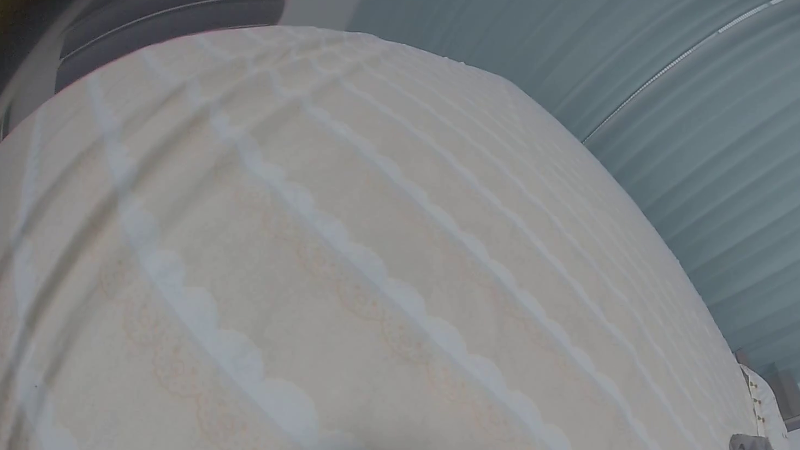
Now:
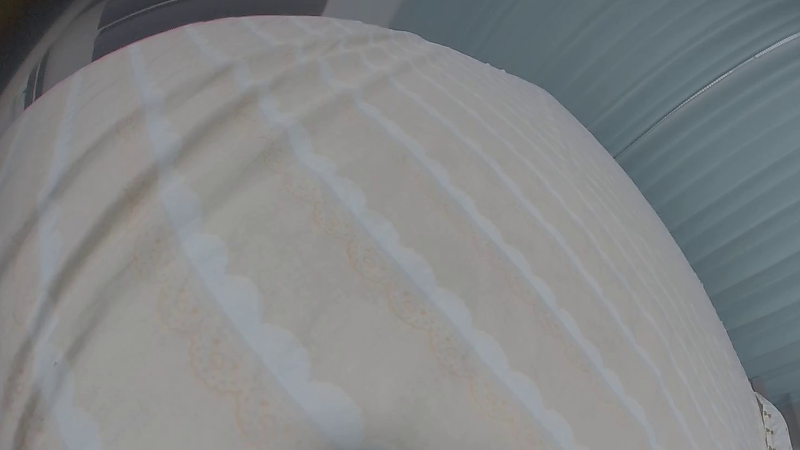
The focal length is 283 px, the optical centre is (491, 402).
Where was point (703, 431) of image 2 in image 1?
[684, 403]
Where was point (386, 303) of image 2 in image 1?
[337, 298]
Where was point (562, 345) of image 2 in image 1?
[524, 325]
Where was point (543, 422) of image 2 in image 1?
[507, 403]
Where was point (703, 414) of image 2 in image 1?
[684, 387]
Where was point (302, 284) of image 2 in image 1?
[255, 287]
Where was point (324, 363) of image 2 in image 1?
[277, 361]
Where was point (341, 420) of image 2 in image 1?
[296, 414]
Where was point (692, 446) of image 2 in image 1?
[674, 419]
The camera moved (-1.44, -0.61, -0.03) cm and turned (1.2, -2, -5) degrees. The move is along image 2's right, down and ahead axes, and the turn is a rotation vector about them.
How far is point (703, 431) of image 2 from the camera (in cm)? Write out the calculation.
In image 1: (684, 403)
Lens distortion: too large to triangulate
Depth by eye ≈ 31.7 cm
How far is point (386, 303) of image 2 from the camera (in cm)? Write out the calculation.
In image 1: (337, 298)
Lens distortion: too large to triangulate
Depth by eye ≈ 11.6 cm
